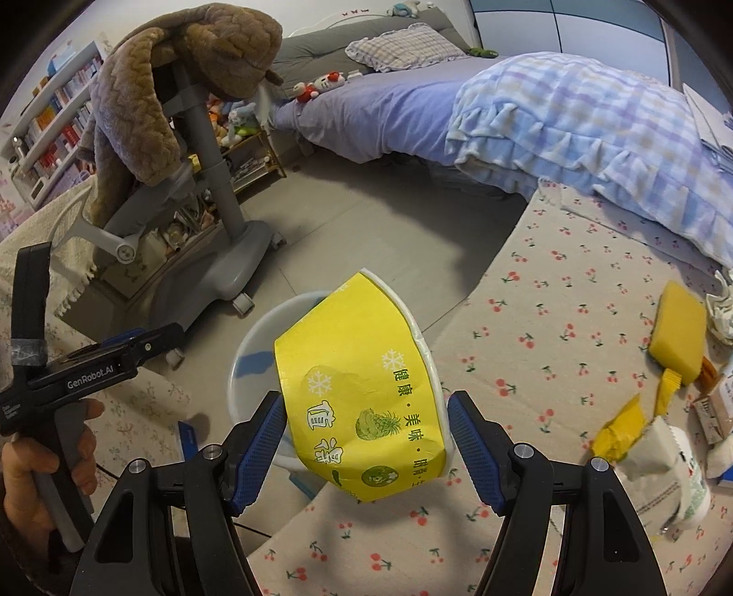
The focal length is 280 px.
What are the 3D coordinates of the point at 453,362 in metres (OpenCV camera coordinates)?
(0.067, 0.031, 0.215)

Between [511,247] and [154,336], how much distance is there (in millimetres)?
327

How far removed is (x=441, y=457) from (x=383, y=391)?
38mm

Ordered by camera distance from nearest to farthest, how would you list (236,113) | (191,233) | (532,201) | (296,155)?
(532,201) < (236,113) < (191,233) < (296,155)

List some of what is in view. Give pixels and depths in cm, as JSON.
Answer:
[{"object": "yellow paper bowl", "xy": [360, 394], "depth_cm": 11.0}, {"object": "mat", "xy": [527, 321], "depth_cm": 21.3}]

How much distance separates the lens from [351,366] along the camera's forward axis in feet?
0.371

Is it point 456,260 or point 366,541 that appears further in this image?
point 456,260

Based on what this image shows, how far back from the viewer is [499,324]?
22.0cm

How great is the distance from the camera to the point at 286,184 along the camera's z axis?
1.337m

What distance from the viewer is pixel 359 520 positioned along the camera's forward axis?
0.542ft

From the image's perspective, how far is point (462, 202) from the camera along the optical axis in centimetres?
81.6

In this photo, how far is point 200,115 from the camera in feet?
1.787

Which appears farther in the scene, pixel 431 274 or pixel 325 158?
pixel 325 158

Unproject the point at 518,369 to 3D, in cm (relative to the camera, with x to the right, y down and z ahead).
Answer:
(11.5, 3.6, 19.4)

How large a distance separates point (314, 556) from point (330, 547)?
0.017 metres

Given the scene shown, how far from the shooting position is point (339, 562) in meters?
0.147

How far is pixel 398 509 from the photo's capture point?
164mm

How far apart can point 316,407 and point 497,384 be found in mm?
145
